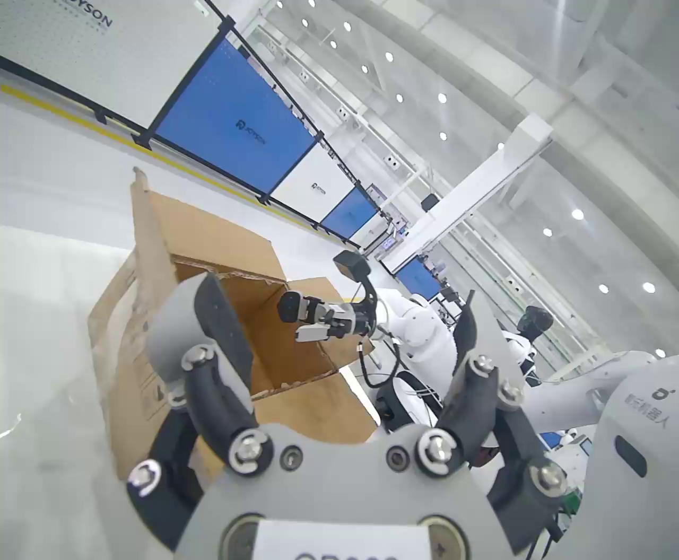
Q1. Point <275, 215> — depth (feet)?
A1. 11.3 feet or so.

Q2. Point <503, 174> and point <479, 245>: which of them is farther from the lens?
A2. My answer is point <479, 245>.

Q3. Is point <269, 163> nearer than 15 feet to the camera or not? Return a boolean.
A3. True

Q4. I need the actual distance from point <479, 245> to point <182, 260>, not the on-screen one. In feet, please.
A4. Somewhere around 25.8 feet.

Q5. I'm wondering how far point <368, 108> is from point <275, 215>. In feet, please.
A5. About 18.8 feet.

